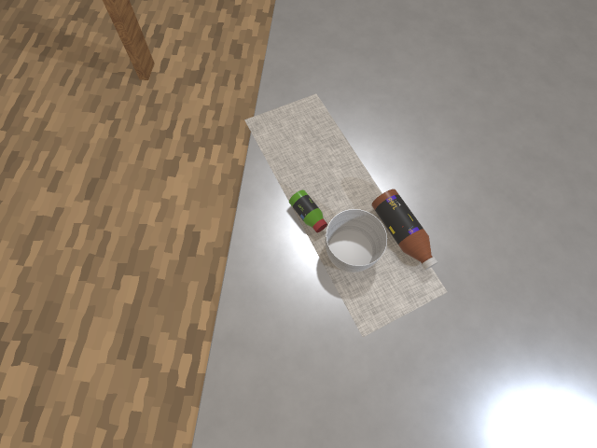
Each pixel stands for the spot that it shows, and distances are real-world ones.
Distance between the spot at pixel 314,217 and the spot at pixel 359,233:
10.8 centimetres
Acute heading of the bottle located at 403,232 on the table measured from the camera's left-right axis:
62 degrees
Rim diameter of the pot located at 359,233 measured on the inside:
11.7 centimetres
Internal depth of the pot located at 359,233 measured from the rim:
7.7 centimetres
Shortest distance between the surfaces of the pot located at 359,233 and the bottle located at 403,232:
3.2 centimetres
